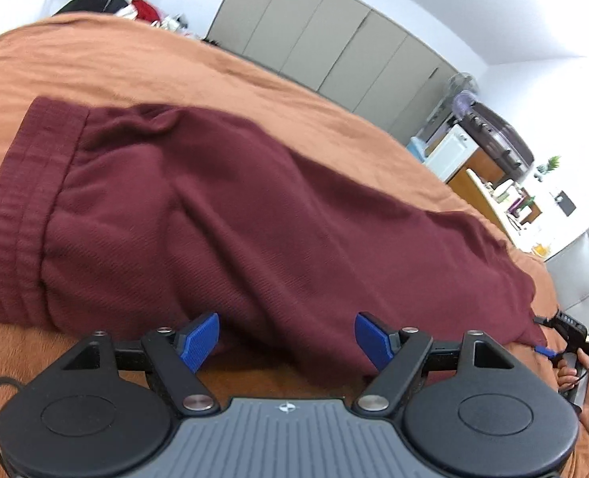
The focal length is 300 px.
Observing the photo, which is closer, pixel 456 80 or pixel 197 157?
pixel 197 157

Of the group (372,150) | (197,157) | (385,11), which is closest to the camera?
(197,157)

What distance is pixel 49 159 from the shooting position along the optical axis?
0.493ft

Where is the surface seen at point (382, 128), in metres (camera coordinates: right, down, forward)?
(0.938, -1.184, 2.947)

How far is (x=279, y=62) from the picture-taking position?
8.677ft

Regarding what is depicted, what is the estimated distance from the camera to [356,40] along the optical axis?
2380 mm

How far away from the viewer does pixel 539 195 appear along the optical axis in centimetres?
135.5

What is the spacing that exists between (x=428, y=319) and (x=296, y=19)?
2985 mm

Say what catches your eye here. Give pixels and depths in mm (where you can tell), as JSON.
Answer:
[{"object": "orange bed cover", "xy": [165, 74], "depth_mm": 430}, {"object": "fan", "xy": [463, 95], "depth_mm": 2016}, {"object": "ribbed waistband", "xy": [18, 217]}]

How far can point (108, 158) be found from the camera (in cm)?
17.5

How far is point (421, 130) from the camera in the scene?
2.754 meters

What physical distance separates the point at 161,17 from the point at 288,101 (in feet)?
7.157

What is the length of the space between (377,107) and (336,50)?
728mm

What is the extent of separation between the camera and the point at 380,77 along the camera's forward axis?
2585 millimetres

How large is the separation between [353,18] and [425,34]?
72.6 centimetres

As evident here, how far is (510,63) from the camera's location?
1.897 metres

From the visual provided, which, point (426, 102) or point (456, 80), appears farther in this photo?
point (426, 102)

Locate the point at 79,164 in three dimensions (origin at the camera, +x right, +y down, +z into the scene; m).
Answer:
(-0.154, -0.055, 0.169)
